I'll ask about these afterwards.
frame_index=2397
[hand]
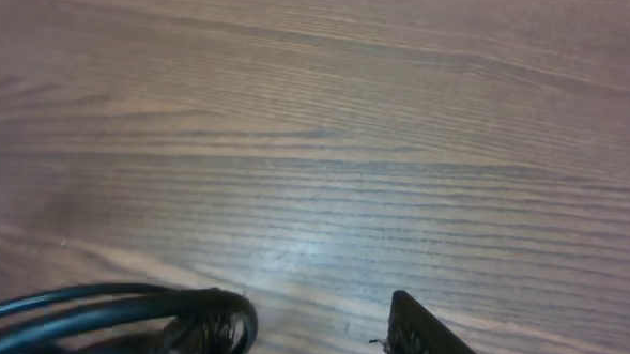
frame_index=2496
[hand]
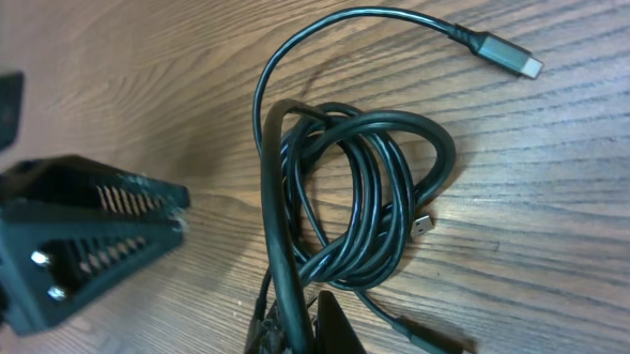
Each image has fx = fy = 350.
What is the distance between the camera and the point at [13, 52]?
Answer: Roughly 638 millimetres.
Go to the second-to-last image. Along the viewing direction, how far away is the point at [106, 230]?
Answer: Roughly 248 millimetres.
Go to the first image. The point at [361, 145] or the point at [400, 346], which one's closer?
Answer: The point at [400, 346].
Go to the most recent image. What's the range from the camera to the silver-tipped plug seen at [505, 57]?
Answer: Roughly 156 millimetres.
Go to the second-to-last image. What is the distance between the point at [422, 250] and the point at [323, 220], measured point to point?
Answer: Roughly 74 millimetres.
